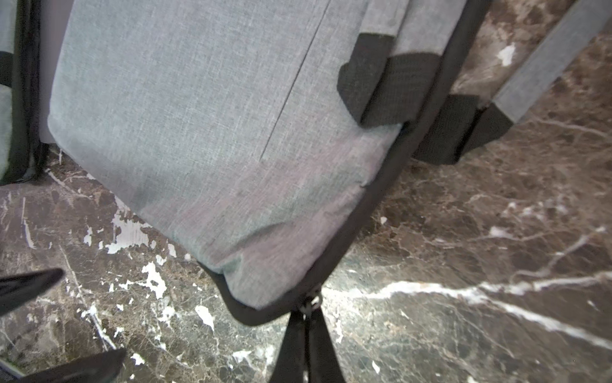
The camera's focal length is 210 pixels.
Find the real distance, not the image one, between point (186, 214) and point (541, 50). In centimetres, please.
22.8

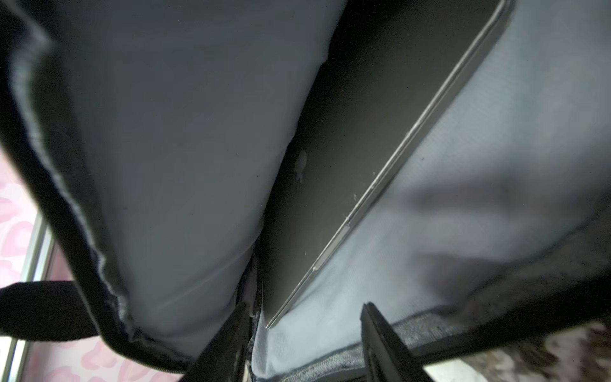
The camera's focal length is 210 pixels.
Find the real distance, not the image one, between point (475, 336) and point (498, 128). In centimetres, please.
8.5

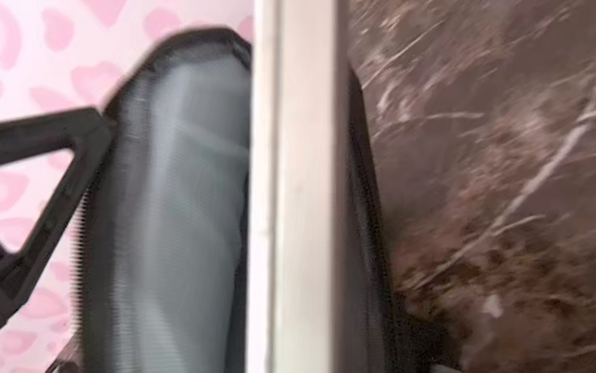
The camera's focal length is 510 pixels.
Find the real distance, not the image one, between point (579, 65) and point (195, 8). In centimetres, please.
37.0

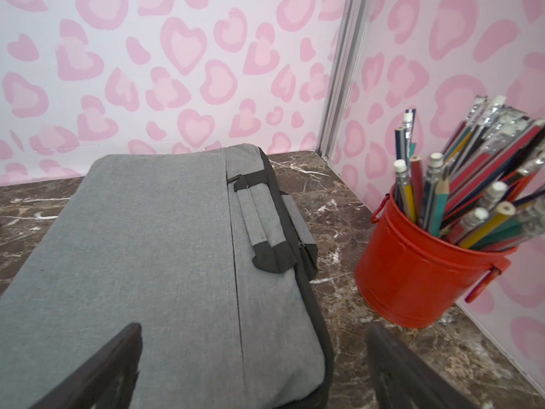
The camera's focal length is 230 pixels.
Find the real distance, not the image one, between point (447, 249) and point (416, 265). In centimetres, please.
2.9

